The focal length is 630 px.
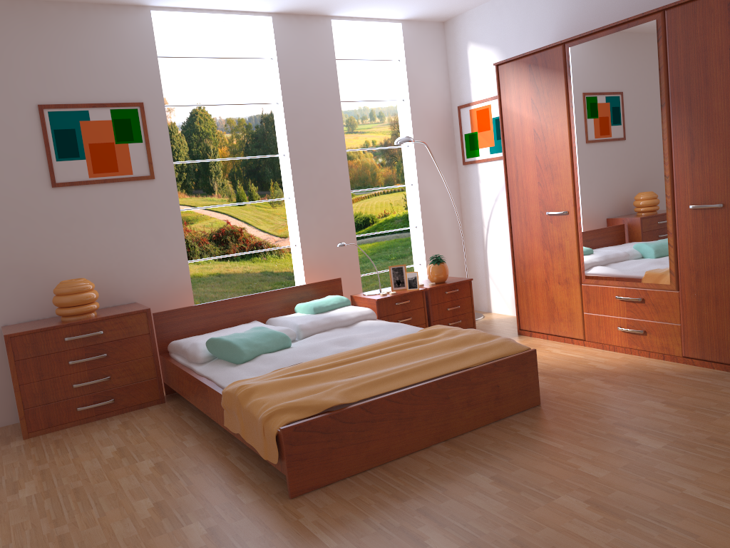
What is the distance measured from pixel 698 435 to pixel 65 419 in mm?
3375

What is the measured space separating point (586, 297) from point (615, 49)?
1540mm

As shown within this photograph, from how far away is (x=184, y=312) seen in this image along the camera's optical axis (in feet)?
14.0

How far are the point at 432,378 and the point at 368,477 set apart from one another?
0.56 metres

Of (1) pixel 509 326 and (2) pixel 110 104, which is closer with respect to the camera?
(2) pixel 110 104

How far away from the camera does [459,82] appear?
554cm

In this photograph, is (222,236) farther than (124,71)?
Yes

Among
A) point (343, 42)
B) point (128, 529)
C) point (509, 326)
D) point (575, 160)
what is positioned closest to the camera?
point (128, 529)

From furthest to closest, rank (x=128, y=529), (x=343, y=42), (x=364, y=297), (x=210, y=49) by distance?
1. (x=343, y=42)
2. (x=210, y=49)
3. (x=364, y=297)
4. (x=128, y=529)

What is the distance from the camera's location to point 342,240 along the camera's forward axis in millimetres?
5150

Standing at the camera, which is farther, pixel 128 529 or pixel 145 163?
pixel 145 163

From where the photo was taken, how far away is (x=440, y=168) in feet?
18.5

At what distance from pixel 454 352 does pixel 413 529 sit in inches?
45.1

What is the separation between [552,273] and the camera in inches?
173

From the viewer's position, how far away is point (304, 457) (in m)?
2.56

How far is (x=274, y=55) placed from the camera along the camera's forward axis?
481cm

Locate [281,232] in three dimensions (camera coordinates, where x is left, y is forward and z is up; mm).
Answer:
(933, 7040, 464)

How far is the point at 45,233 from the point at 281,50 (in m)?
2.15

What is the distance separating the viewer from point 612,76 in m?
3.74

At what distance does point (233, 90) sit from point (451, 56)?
2.45 m

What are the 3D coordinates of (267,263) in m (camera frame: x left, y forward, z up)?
(1.08, 7.01, 0.11)

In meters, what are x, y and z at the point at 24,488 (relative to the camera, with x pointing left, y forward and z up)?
(1.59, 2.95, -1.00)

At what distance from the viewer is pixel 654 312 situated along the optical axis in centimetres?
376
